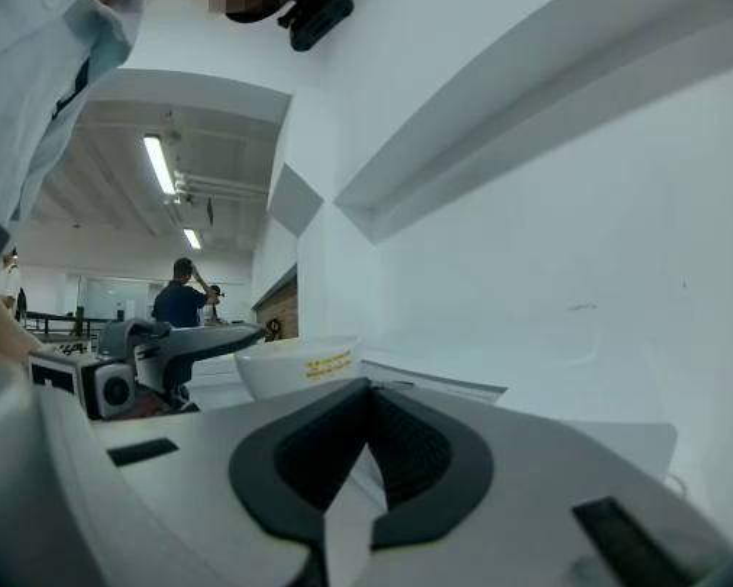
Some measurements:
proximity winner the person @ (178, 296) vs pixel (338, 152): Pixel (338, 152).
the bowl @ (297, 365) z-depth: 5in.
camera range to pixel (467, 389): 6in.
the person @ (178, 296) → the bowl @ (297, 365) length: 74in.
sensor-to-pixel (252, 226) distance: 144in.
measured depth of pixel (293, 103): 27in.
